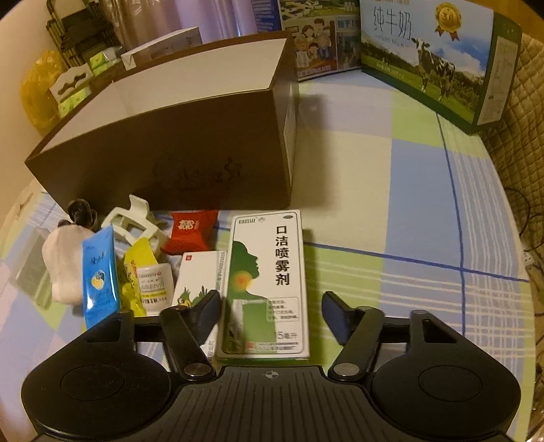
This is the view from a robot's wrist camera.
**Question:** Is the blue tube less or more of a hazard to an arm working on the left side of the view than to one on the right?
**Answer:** more

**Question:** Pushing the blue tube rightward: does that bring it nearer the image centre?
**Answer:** yes

